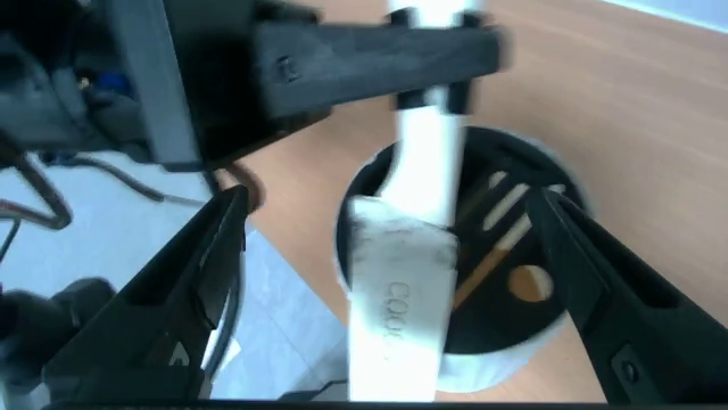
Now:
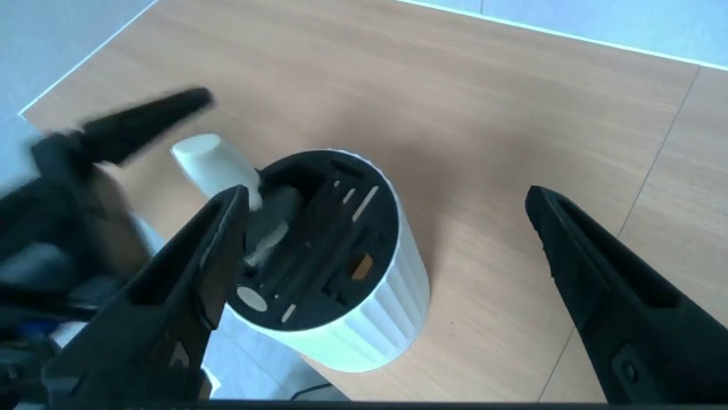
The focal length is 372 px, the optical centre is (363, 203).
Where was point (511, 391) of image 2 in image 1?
out of view
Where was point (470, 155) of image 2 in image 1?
[599, 163]
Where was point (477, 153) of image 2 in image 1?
[608, 161]
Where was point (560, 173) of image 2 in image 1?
[719, 201]
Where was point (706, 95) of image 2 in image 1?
out of view
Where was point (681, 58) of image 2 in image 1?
out of view
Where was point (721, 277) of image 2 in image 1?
out of view
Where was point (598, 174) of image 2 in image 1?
out of view
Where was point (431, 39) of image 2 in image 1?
[557, 24]
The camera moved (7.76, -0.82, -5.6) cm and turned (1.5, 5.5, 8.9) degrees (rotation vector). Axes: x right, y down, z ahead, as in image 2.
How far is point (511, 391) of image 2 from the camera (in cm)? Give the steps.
Match in image 1: out of view, so can't triangulate
Depth by eye ≈ 36.6 cm
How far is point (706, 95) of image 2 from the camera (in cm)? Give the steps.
Match in image 1: out of view, so can't triangulate
Depth by eye ≈ 48.3 cm
